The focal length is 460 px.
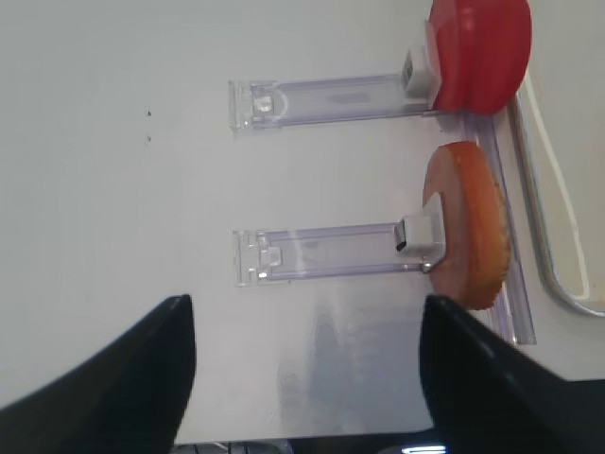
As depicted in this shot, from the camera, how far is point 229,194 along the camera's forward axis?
13.08 inches

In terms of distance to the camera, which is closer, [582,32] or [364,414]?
[364,414]

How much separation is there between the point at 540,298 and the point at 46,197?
34.8 centimetres

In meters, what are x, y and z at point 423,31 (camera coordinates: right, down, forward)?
(0.080, -0.116, 0.309)

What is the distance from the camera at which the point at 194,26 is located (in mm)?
372

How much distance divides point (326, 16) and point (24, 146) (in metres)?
0.252

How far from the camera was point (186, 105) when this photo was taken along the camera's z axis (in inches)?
13.91

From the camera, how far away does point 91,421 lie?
2.60 inches

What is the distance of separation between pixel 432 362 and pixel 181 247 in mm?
244

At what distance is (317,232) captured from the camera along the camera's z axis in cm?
32.1

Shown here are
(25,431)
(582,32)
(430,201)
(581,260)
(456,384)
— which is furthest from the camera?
(582,32)

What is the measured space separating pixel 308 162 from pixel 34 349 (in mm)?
223

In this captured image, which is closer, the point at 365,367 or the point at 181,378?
the point at 181,378

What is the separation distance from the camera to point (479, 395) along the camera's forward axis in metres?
0.084

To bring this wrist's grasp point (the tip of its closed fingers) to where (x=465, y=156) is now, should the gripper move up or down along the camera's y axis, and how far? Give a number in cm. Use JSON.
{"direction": "up", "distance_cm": 5.3}

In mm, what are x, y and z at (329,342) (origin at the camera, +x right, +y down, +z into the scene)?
(17, 89, 301)

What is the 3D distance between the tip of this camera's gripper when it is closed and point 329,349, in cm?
19.0

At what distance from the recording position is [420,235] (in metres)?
0.273

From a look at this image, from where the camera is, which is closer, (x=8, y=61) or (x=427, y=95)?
(x=427, y=95)

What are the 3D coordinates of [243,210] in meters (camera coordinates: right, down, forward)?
(-0.043, 0.003, 0.328)

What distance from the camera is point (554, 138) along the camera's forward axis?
1.091 ft

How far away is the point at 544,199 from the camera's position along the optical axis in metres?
0.322

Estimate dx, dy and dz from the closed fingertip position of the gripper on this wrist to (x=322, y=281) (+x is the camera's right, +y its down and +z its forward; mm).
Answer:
(12, 23, 191)

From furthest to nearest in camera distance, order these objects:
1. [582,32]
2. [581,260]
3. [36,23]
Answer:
[36,23], [582,32], [581,260]

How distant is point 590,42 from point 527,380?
14.15 inches

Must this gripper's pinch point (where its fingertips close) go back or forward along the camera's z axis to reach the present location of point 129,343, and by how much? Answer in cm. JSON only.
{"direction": "back", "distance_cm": 3.1}

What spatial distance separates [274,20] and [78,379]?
34.2 centimetres
